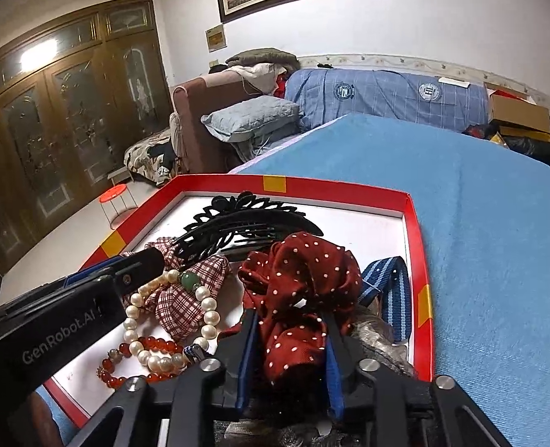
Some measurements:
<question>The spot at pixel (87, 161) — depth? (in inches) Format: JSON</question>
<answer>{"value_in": 98.4}</answer>
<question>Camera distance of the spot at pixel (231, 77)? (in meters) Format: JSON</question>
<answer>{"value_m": 1.594}</answer>
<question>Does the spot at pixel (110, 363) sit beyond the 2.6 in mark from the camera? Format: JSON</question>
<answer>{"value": true}</answer>
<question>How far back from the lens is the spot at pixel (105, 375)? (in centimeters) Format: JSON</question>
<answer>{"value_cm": 11.9}</answer>
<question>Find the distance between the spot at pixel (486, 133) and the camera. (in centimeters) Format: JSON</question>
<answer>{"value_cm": 85.5}</answer>
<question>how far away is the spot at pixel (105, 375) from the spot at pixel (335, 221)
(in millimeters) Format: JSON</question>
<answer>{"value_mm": 229}</answer>
